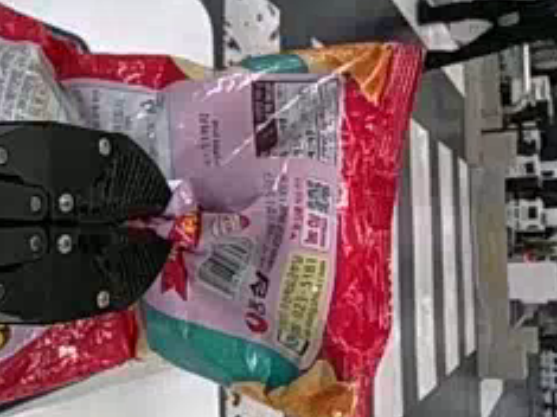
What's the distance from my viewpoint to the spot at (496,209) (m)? 7.093 m
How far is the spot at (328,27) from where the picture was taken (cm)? 282.5 cm
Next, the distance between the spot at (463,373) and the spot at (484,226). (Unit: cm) 216.1 cm
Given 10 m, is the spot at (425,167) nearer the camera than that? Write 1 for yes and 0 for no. 1
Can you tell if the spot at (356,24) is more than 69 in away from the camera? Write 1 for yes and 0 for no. 1
